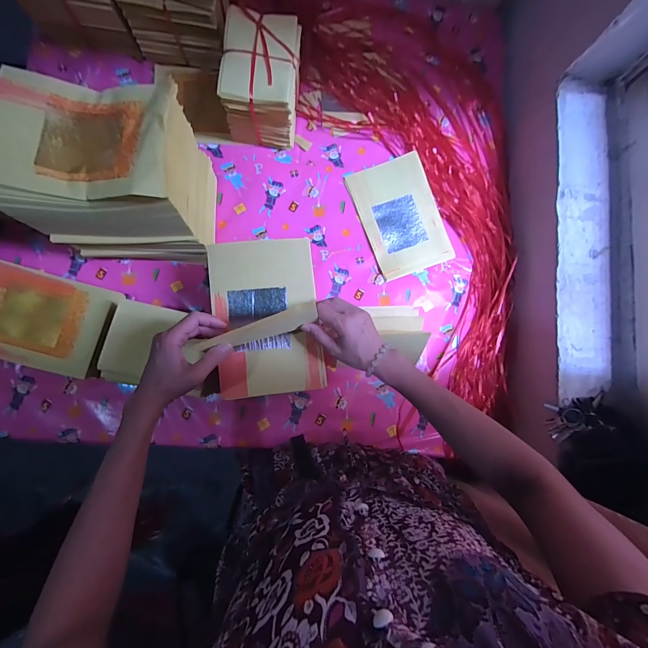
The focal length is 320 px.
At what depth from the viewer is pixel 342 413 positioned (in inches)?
24.53

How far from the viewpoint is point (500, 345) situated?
0.627 metres

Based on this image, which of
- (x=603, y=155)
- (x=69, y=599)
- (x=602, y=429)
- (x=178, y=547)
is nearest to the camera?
(x=69, y=599)

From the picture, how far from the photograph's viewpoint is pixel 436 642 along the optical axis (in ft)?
0.619

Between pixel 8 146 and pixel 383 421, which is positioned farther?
pixel 383 421

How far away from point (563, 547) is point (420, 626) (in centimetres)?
18.0

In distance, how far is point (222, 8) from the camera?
23.03 inches

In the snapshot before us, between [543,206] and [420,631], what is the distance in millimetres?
664

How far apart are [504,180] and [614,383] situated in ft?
1.468

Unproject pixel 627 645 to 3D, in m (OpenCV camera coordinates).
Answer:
(0.186, 0.198, 0.199)

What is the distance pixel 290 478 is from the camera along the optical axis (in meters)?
0.450

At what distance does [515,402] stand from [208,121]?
84.9 cm

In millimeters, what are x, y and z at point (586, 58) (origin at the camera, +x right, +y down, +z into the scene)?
(446, -451, 550)

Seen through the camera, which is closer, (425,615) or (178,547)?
(425,615)

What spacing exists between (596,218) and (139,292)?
0.837 meters

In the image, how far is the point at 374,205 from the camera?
0.684 meters

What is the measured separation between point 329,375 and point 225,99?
1.713 ft

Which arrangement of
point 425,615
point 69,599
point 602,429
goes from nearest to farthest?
1. point 425,615
2. point 69,599
3. point 602,429

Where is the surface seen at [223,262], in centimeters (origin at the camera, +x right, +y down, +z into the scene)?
(-15.3, -9.3, 49.1)

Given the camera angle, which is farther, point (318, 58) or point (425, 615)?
point (318, 58)

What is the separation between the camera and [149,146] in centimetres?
40.2

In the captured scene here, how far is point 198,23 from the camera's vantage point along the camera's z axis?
57.4 centimetres

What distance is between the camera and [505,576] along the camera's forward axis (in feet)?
0.734
